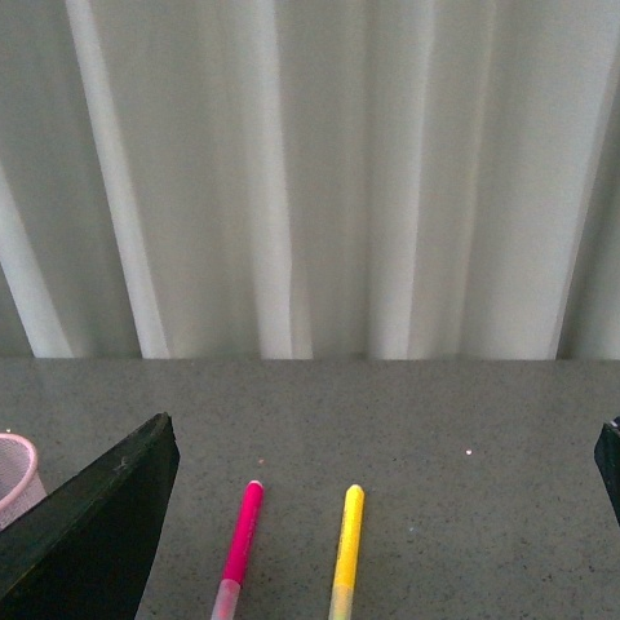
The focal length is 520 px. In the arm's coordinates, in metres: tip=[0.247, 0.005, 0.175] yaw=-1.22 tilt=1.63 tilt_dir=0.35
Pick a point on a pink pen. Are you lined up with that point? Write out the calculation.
Pink pen: pixel (251, 504)
Spot straight below the gripper: below the picture
Gap right in the picture: about -0.088 m
Gap up in the picture: about 0.237 m
Picture right, in the arm's axes = (cos(yaw), sin(yaw)) = (cos(-1.22), sin(-1.22)) = (0.344, -0.939)
Picture up, in the arm's axes = (-sin(yaw), cos(yaw)) = (0.939, 0.344)
Move = gap right * picture right + gap up * picture up = -0.088 * (0.344, -0.939) + 0.237 * (0.939, 0.344) = (0.192, 0.164) m
Goal = tip + move = (0.247, 0.005) + (0.192, 0.164) = (0.439, 0.169) m
Distance to move = sqrt(0.192^2 + 0.164^2) = 0.253 m
Lined up (within 0.02 m)? 0.253 >= 0.02, so no
